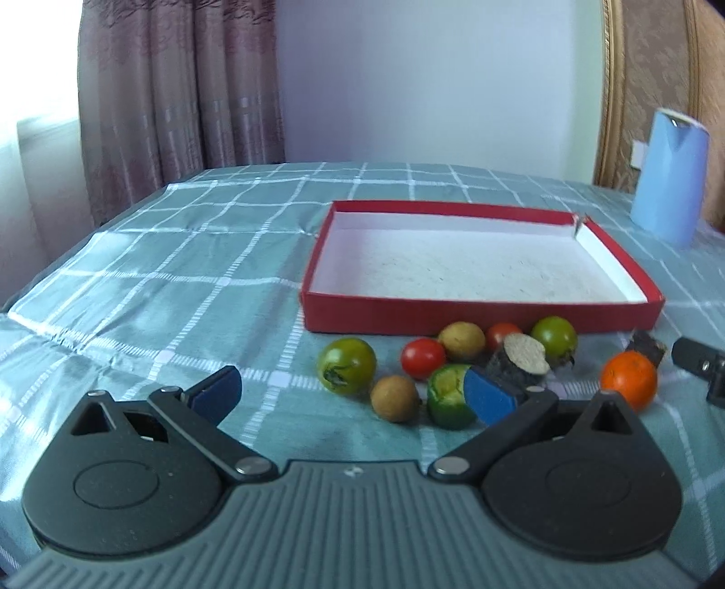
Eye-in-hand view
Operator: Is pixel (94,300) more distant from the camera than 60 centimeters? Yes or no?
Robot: No
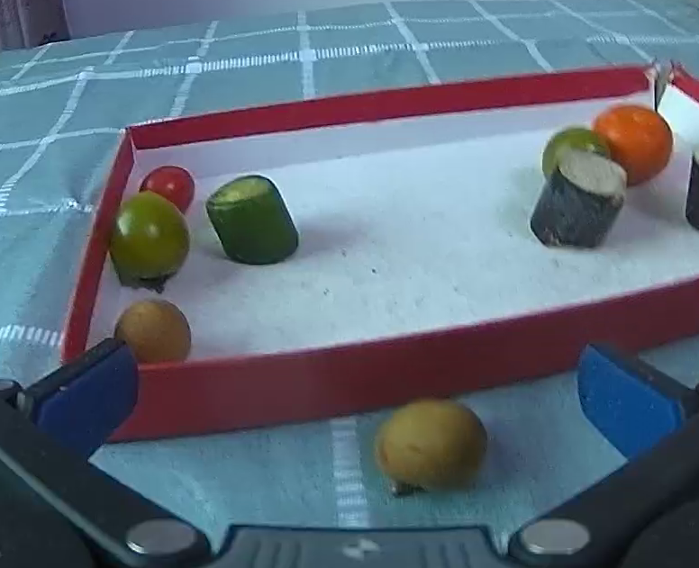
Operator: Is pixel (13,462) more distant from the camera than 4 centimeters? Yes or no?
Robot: Yes
